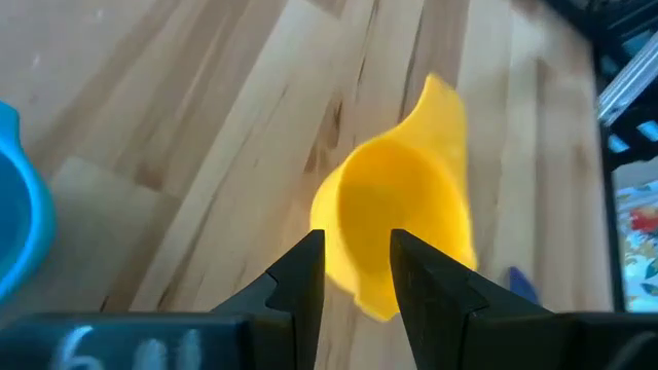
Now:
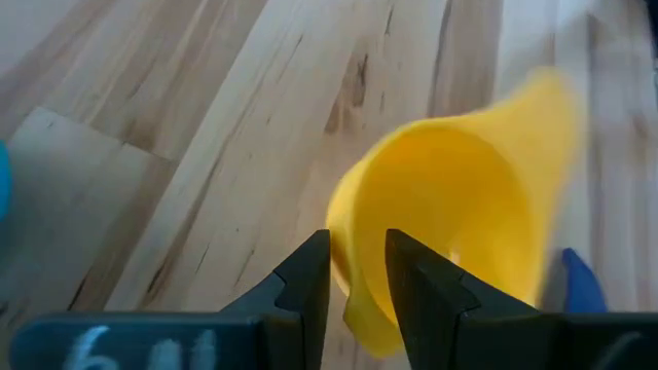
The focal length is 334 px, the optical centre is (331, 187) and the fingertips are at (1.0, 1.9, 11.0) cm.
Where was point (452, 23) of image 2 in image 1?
[416, 70]
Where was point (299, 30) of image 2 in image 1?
[283, 84]
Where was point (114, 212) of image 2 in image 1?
[131, 242]
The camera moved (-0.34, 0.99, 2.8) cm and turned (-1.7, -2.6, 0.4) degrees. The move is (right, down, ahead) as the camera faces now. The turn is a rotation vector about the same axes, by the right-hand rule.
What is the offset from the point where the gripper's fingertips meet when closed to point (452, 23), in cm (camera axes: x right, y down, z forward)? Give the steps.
In image 1: (416, 70)
Lens distortion: small
Without the rotation = (416, 70) rotated by (1.7, 2.6, -0.4) degrees = (433, 57)
Shift in y = 57 − 23 = 34 px
Pixels from centre = 57 − 187 = -130 px
Depth = (focal length × move down − pixels from centre × move ahead) / shift = (334 × 0.99 − (-130) × 2.8) / 34 = (330.66 − (-364)) / 34 = 694.66 / 34 = 20.4 cm
Right of the camera ≈ 7.5 cm
Down from the camera ≈ -10.2 cm
From the fingertips = (right, down, depth) − fingertips = (7.5, -10.2, 20.4) − (1.0, 1.9, 11.0) = (6.5, -12.1, 9.4) cm
Between the fingers? no
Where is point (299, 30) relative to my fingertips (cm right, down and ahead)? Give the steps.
In image 1: (283, 84)
Lens distortion: small
Without the rotation = (283, 84) rotated by (1.7, 2.6, -0.4) degrees = (297, 74)
Shift in y = 74 − 30 = 44 px
Pixels from centre = 74 − 187 = -113 px
Depth = (focal length × move down − pixels from centre × move ahead) / shift = (334 × 0.99 − (-113) × 2.8) / 44 = (330.66 − (-316.4)) / 44 = 647.06 / 44 = 14.7 cm
Right of the camera = (x − centre x) × depth / focal length = (299 − 331) × 14.7 / 334 = -1.4 cm
Down from the camera = (y − centre y) × depth / focal length = (30 − 187) × 14.7 / 334 = -6.9 cm
From the fingertips = (right, down, depth) − fingertips = (-1.4, -6.9, 14.7) − (1.0, 1.9, 11.0) = (-2.4, -8.8, 3.7) cm
Between the fingers? no
